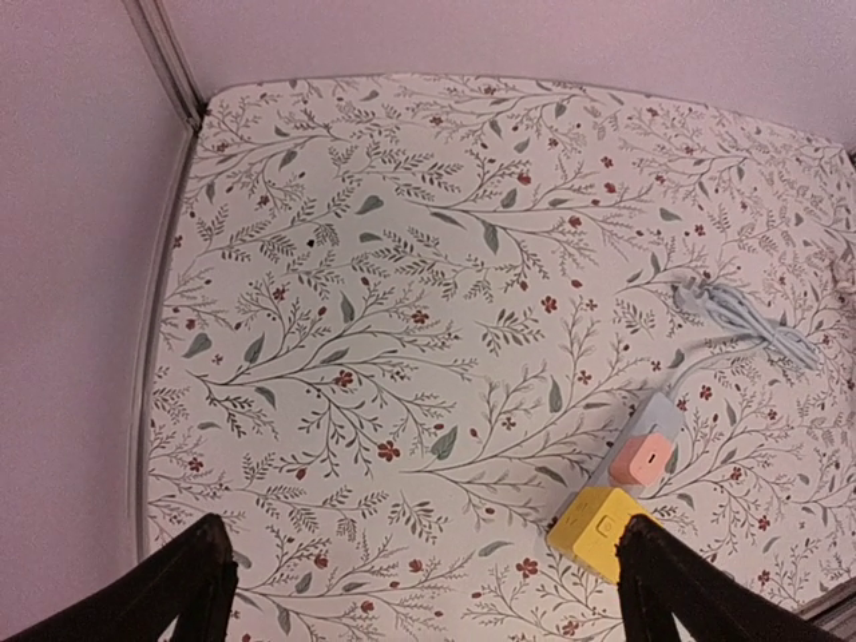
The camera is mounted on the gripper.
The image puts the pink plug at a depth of 32cm.
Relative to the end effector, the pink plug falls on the right.
